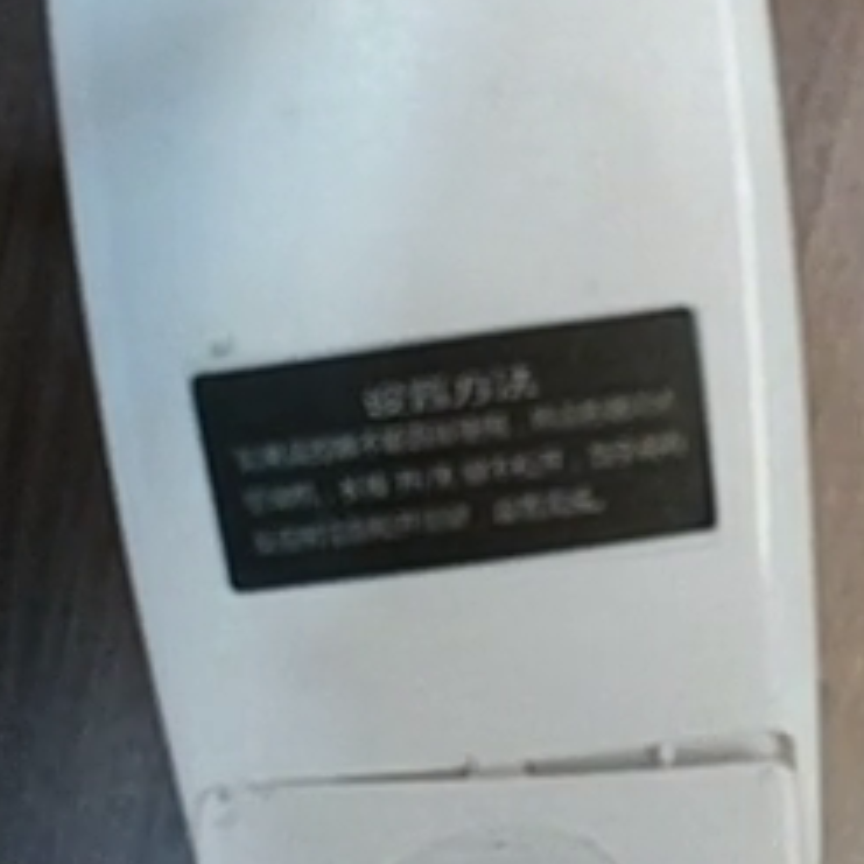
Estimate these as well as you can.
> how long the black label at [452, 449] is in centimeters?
I make the black label at [452, 449] about 4 centimetres.
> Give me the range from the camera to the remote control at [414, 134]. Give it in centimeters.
Depth: 8 centimetres.
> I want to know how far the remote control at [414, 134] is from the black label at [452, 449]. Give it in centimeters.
I'd say 2 centimetres.
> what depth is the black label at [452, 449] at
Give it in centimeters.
8 centimetres, roughly.
